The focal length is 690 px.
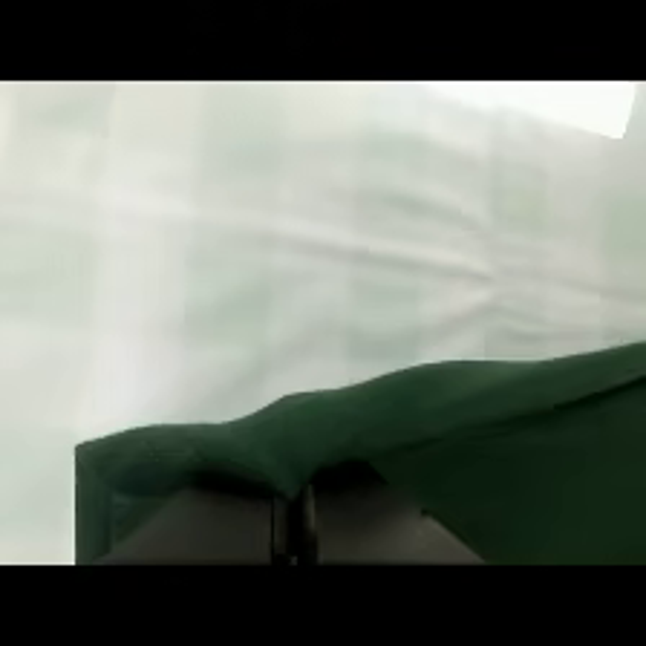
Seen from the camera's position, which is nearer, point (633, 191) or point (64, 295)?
point (64, 295)

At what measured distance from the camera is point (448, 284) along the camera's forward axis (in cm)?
33.8

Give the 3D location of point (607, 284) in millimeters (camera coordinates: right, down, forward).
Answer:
(165, -27, 373)

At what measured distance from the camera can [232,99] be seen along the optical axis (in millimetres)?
311

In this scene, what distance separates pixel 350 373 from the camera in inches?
12.34

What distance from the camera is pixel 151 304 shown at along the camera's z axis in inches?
11.28

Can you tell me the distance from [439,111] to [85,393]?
0.220m

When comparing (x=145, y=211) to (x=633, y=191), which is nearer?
(x=145, y=211)

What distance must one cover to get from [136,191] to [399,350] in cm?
13.7

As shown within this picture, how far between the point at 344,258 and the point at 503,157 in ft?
0.360

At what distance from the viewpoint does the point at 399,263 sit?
0.330 meters

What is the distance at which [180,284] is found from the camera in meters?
0.292

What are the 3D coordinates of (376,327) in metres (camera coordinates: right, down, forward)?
(0.035, -0.003, 0.321)

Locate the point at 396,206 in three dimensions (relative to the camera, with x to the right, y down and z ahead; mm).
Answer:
(46, -62, 333)

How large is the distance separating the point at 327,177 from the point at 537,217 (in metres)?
0.119

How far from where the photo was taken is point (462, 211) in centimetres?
34.6

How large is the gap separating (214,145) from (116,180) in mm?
46

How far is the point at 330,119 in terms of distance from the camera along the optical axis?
32.7 centimetres

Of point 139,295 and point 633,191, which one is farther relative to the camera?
point 633,191

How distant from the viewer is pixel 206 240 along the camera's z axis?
0.298m

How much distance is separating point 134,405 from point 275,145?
0.435ft
